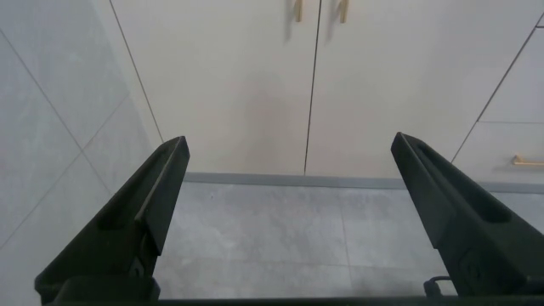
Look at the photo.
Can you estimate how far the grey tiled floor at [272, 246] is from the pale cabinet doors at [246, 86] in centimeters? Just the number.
48.1

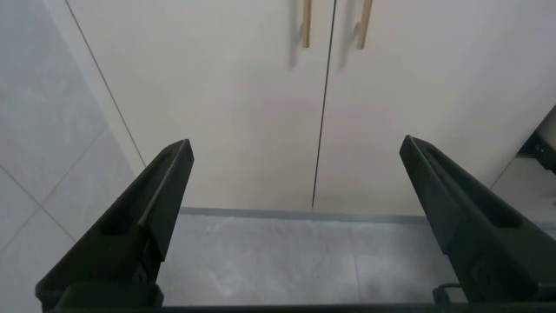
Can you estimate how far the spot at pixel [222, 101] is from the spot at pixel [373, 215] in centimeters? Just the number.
58.8

